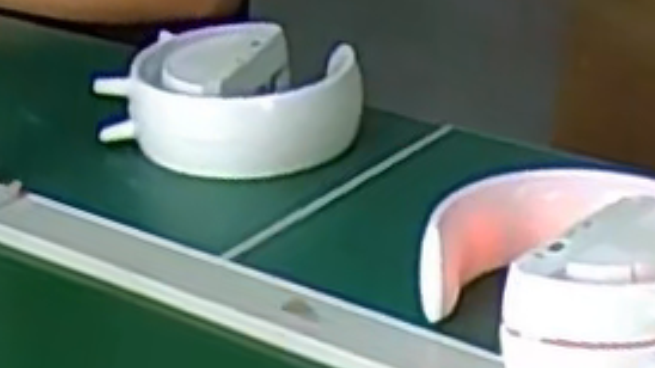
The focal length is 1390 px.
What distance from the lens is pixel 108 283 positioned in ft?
2.69

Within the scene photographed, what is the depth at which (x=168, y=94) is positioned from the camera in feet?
3.02

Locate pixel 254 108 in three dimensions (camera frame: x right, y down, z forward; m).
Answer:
(-0.047, -0.049, 0.902)

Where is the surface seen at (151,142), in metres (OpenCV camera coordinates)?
(-0.117, -0.028, 0.926)

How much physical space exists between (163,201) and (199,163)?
1.37 inches

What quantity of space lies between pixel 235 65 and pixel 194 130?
5.7 centimetres

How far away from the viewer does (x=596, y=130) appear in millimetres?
2466

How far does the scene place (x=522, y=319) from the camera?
65.6 centimetres

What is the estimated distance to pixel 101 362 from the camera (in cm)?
98.1

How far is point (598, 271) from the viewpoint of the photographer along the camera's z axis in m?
0.66

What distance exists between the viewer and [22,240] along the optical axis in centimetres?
86.9

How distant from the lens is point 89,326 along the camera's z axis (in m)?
0.97

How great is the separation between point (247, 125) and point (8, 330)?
216mm

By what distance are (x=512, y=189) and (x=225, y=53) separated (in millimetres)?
299

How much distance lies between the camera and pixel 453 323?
2.382 feet

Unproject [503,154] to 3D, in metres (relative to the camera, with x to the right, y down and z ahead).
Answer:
(0.126, -0.021, 0.993)

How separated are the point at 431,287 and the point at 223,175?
25.3 cm
